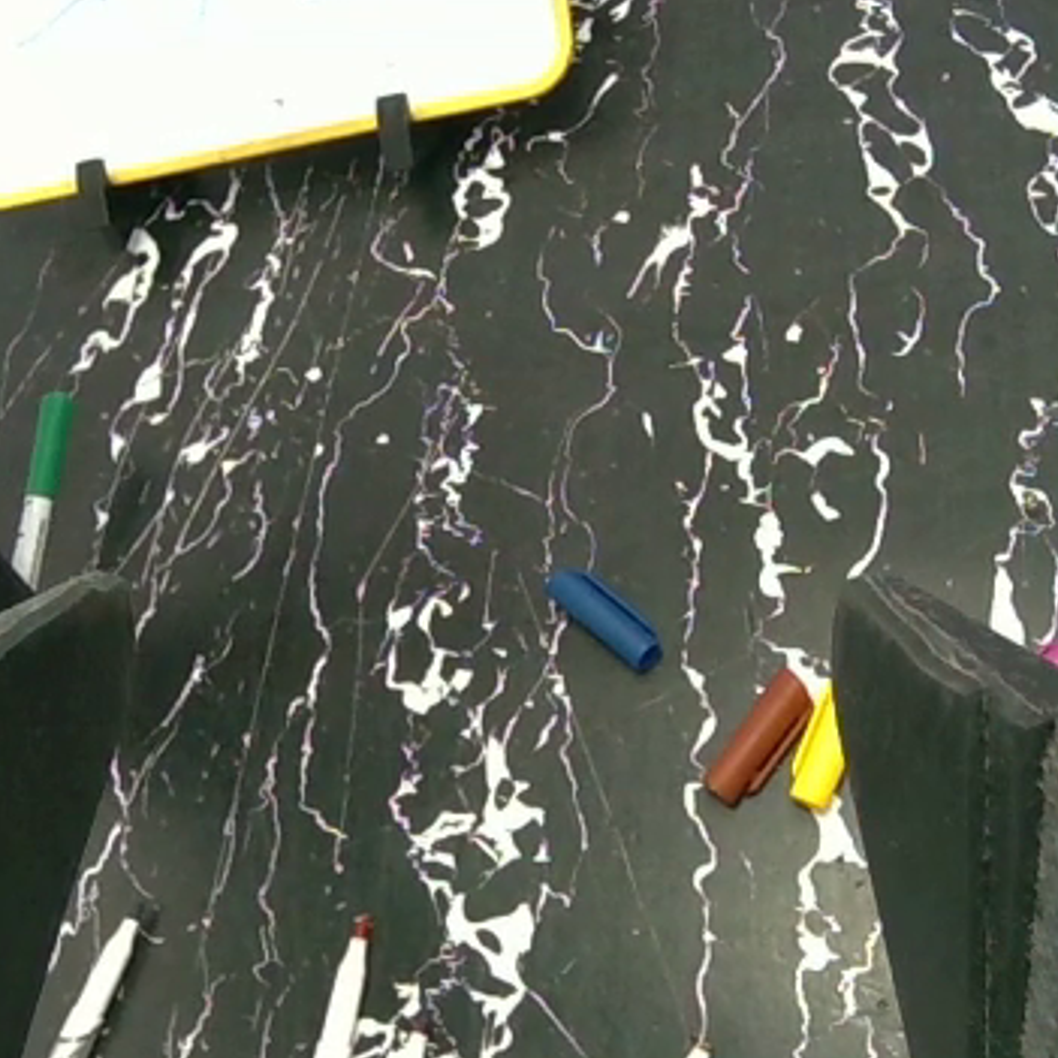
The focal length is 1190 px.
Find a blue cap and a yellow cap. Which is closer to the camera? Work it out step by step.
Blue cap: at (580, 595), depth ≈ 37.7 cm
Yellow cap: at (815, 776), depth ≈ 32.8 cm
Compare the depths: 32.8 < 37.7
Closer to the camera: yellow cap
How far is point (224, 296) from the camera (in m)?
0.509
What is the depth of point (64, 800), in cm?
12.5
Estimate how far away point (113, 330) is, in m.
0.523
